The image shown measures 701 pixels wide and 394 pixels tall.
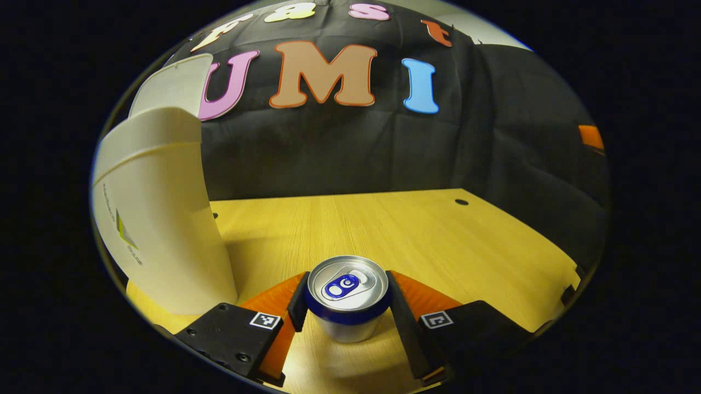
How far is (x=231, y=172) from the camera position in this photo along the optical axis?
0.475 metres

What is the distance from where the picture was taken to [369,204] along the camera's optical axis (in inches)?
20.46

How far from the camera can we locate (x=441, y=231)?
1.196ft

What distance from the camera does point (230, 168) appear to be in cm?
46.6

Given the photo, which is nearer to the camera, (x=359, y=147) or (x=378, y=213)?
(x=378, y=213)

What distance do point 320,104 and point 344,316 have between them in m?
0.539

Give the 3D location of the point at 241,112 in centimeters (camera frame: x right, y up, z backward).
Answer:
(-33.1, 29.9, -38.7)

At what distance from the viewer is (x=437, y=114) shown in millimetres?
503

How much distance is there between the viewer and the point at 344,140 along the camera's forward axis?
512mm

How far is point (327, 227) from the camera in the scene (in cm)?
40.2

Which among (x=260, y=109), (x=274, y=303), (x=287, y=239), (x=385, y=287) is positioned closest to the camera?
(x=274, y=303)

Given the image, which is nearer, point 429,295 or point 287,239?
point 429,295

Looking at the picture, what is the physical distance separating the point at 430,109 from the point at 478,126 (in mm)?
232

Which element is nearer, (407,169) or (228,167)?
(228,167)

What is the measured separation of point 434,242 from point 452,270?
0.305 feet

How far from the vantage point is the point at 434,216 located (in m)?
0.439

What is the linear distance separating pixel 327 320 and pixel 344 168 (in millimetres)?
515

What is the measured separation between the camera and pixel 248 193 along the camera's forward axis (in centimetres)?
52.9

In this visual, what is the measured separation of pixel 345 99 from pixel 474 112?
51.8 cm

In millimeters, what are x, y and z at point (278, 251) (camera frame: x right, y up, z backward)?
(-141, -117, -305)

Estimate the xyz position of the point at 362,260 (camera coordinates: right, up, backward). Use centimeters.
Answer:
(0.9, -5.5, -12.7)

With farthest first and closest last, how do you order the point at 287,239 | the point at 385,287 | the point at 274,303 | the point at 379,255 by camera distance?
the point at 287,239
the point at 379,255
the point at 385,287
the point at 274,303

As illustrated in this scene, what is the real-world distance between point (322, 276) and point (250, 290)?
7.41 inches
